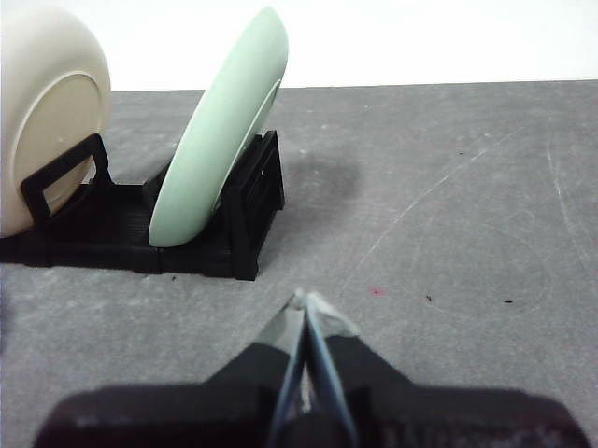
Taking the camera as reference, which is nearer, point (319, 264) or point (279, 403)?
point (279, 403)

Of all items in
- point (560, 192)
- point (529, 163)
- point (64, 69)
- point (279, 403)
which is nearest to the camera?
point (279, 403)

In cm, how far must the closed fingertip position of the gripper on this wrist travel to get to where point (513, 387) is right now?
16.5

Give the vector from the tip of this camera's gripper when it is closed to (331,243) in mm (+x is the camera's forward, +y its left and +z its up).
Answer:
(224, -21, 8)

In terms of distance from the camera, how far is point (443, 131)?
1.758ft

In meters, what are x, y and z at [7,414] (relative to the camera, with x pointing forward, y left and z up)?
(0.239, 0.170, -0.110)

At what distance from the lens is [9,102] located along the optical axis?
0.909 feet

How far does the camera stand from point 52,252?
1.147 feet

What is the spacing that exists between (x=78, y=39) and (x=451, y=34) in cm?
54.5

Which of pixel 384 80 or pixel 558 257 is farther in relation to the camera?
pixel 384 80

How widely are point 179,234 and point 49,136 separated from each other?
14.9 centimetres

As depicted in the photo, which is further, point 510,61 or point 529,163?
point 510,61

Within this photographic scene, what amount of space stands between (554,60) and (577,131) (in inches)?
8.65

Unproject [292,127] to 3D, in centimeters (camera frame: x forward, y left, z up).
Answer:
(58.4, 1.9, 13.3)

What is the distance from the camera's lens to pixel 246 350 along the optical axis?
0.09 metres

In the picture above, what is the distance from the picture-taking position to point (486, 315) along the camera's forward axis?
0.28 m

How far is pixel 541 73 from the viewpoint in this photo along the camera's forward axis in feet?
2.20

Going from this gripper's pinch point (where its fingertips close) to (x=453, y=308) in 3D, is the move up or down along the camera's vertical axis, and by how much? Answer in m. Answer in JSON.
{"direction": "down", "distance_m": 0.032}

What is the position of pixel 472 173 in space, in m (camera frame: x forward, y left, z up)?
(0.440, -0.173, 0.052)

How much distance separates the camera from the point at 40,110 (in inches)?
12.14

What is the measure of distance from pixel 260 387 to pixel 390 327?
22.8 centimetres

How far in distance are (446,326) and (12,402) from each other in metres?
0.27

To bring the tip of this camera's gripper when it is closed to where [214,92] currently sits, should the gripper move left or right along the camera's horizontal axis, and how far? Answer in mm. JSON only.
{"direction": "left", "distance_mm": 51}

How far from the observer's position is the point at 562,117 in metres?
0.54

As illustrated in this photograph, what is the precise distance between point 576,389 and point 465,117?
0.42 meters

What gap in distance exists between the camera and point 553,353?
0.25 m

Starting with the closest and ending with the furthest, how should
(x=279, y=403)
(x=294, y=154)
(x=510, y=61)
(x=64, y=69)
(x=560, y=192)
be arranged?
(x=279, y=403)
(x=64, y=69)
(x=560, y=192)
(x=294, y=154)
(x=510, y=61)
